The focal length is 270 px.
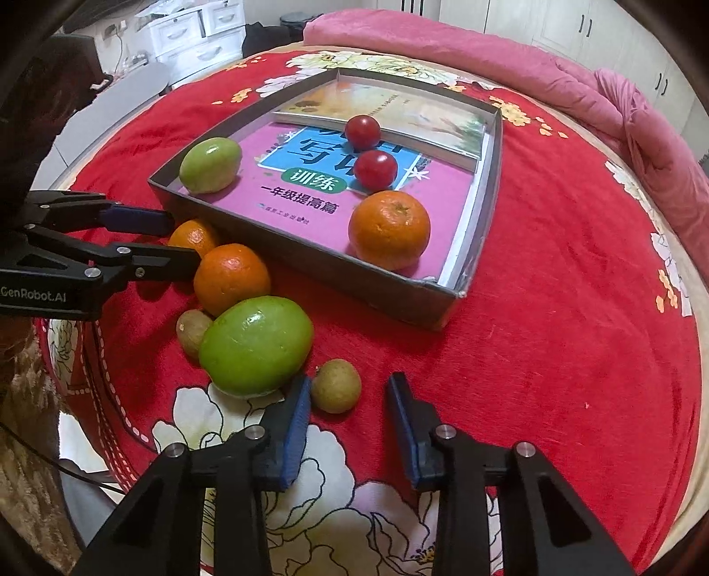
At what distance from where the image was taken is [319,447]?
10.9 centimetres

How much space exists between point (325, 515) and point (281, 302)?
99mm

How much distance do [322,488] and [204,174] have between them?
0.649ft

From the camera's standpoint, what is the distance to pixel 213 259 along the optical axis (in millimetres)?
121

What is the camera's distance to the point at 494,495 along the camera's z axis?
0.09 m

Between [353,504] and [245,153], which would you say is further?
[245,153]

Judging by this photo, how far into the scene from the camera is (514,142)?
0.731ft

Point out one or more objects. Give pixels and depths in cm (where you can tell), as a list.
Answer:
- small brown fruit (335, 385): 10.9 cm
- green fruit (256, 346): 10.5 cm
- pink quilt (487, 58)
- red flowered blanket (553, 310): 13.4 cm

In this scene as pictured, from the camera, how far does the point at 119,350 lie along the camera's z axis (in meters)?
0.13

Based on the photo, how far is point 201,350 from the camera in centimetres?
10.7

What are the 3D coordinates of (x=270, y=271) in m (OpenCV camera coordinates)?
(-0.045, -0.022, 0.147)

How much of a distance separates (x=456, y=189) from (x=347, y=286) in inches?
4.80

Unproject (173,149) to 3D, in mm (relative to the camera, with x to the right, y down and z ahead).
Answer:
(-211, -191, 229)

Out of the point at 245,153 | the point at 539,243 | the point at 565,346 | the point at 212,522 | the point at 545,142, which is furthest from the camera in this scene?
the point at 545,142

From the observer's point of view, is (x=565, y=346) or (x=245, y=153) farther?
(x=245, y=153)

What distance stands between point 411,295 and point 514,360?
67 millimetres

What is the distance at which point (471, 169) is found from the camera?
0.622ft

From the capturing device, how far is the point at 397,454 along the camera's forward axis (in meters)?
0.10
